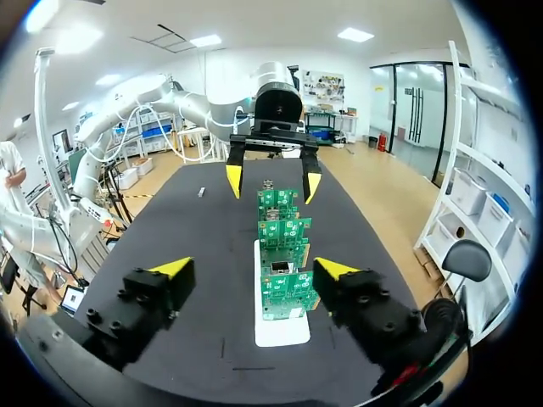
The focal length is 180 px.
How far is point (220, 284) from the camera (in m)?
0.290
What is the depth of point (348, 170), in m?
2.570
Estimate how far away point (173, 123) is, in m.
3.669
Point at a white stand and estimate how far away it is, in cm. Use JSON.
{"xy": [282, 332], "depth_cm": 20.5}
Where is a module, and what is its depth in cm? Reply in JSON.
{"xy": [289, 296], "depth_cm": 16.4}
